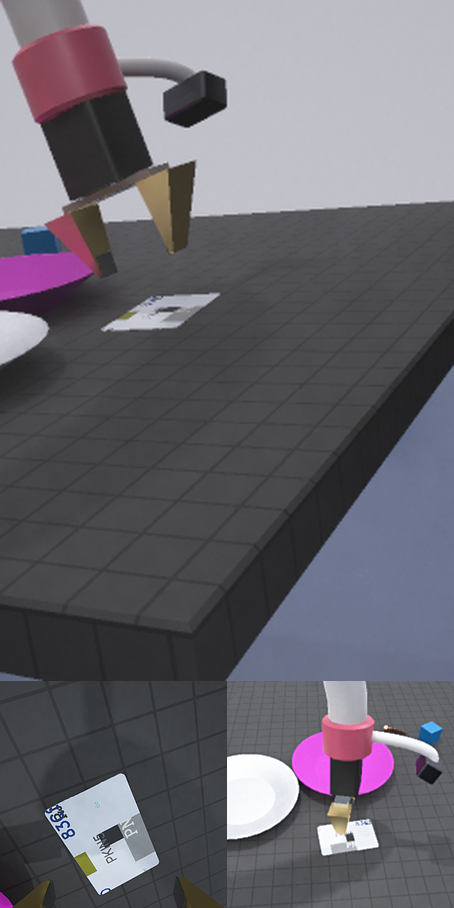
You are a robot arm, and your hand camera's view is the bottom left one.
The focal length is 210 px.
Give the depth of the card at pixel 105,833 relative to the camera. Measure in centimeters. ~14.5 cm
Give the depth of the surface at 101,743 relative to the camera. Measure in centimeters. ~12.1 cm
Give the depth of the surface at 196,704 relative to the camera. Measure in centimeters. ~12.8 cm
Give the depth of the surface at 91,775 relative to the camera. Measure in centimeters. ~12.7 cm
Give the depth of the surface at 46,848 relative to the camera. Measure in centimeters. ~13.8 cm
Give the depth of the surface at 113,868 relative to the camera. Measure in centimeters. ~15.9 cm
